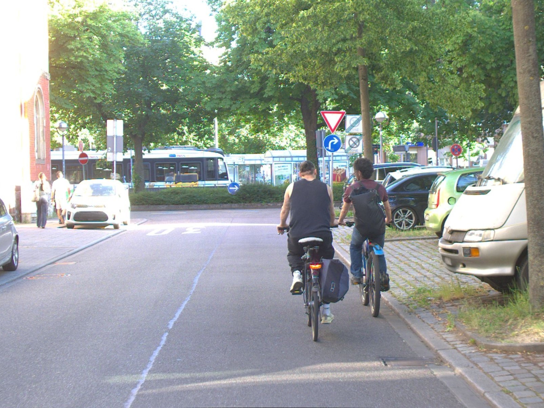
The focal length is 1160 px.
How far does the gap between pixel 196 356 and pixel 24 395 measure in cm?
213

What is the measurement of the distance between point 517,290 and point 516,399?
472cm

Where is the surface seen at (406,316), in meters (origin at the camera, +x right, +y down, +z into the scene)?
(1.53, 1.27, 13.25)

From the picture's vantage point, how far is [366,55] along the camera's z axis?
2357cm

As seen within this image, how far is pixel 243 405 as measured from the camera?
26.5 feet

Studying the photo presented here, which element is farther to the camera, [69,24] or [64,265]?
[69,24]

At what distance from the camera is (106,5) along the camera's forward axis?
1892 inches

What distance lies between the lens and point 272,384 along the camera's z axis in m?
8.90

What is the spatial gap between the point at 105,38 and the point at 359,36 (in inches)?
1127

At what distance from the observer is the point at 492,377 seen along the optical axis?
9.13 metres

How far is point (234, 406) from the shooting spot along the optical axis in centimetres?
806

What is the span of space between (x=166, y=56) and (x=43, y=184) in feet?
70.7

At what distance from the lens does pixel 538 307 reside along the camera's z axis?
35.5 ft

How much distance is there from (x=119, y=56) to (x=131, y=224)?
14.1m

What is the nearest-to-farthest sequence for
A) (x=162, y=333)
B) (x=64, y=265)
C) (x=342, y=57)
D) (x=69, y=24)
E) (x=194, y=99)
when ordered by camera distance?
(x=162, y=333) < (x=64, y=265) < (x=342, y=57) < (x=69, y=24) < (x=194, y=99)

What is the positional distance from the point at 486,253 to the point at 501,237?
27cm

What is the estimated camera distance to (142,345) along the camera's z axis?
10971mm

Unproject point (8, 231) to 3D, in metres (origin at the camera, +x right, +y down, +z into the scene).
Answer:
(-4.25, 0.44, 18.74)

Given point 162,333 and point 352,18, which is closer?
point 162,333

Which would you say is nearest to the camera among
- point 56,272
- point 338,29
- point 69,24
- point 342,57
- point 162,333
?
point 162,333

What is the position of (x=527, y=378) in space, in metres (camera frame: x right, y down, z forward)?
(1.95, 1.32, 8.87)

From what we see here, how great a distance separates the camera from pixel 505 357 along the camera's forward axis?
32.3 feet

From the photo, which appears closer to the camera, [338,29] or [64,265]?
[64,265]
